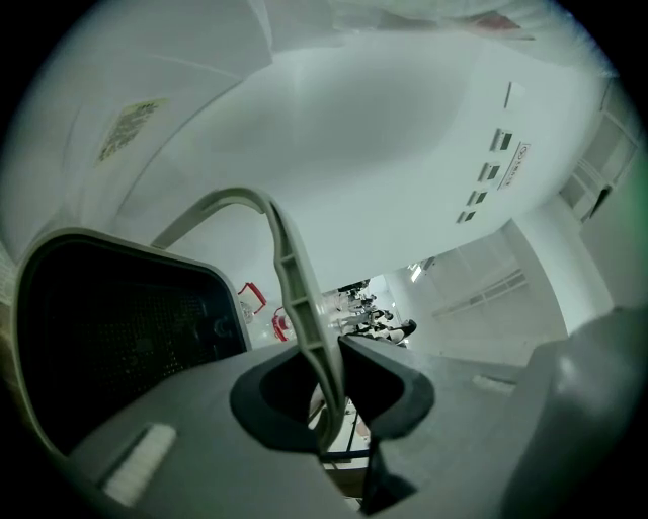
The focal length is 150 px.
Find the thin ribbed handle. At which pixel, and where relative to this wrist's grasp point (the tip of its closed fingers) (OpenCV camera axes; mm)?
[295,295], offset (-28, -32, -16)

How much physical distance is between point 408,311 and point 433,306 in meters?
0.76

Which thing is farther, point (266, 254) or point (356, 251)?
point (356, 251)

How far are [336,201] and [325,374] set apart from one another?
0.39 m

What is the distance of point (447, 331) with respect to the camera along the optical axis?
3.33 meters

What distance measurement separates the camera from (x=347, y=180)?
34.4 centimetres

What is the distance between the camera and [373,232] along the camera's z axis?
54.9 cm

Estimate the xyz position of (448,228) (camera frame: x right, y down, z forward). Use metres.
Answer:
(0.596, -0.162, 0.625)

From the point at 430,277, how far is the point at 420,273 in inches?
13.10

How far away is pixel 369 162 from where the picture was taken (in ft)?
1.01

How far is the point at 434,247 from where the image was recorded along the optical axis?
782 mm

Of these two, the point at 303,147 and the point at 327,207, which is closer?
the point at 303,147

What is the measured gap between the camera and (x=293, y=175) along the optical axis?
306 mm

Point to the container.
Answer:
(112,336)

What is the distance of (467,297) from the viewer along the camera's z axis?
2.59m

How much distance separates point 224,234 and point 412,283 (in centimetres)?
510.9

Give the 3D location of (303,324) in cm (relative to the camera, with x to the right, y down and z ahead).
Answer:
(-1.4, 4.0, 9.0)

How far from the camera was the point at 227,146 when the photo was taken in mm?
214
